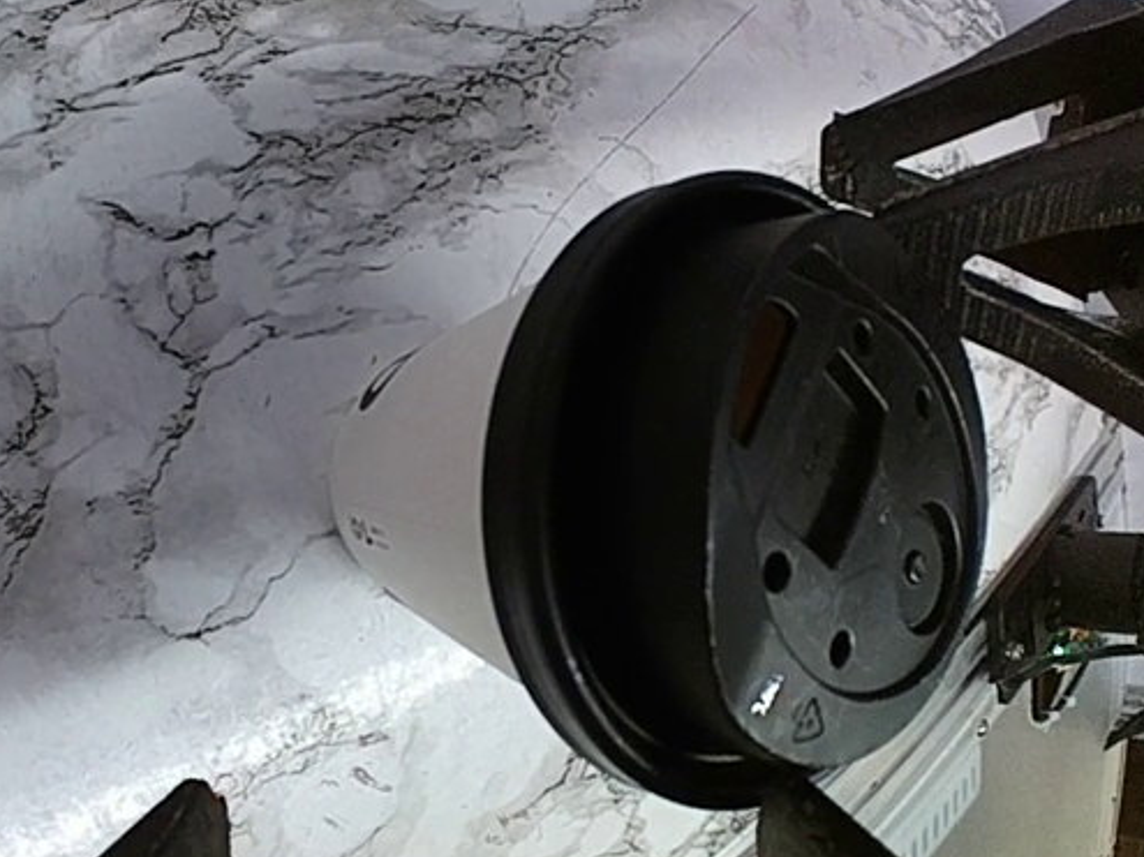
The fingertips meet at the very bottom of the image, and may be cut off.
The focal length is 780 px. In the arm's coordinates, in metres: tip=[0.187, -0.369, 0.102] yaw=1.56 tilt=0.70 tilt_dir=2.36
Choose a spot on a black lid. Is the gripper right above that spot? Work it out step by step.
Black lid: at (733, 453)
Spot straight below the gripper: (290, 665)
Gap right in the picture ≈ 0.012 m
Gap up in the picture ≈ 0.047 m
Picture right, in the arm's axes = (cos(yaw), sin(yaw)) = (cos(1.56), sin(1.56)) = (0.011, 1.000)
Picture up, in the arm's axes = (-sin(yaw), cos(yaw)) = (-1.000, 0.011)
Move = gap right × picture right + gap up × picture up = 0.012 × (0.011, 1.000) + 0.047 × (-1.000, 0.011) = (-0.047, 0.013) m
Goal = tip + move = (0.187, -0.369) + (-0.047, 0.013) = (0.140, -0.356) m
Length of the move = √((-0.047)² + 0.013²) = 0.049 m
Lined up (within 0.02 m)? 0.049 ≥ 0.02, so no
